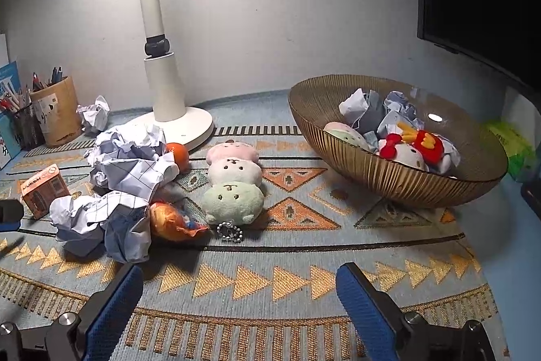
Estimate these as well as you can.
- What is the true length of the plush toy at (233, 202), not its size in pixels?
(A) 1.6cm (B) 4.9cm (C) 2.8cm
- B
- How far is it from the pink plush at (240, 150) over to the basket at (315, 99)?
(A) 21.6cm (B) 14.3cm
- B
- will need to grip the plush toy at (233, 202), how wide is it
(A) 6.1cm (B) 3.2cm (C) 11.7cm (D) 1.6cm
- B
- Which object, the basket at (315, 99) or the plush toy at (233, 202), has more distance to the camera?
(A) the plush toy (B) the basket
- B
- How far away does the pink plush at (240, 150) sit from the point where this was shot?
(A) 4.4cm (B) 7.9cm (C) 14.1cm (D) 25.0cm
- D
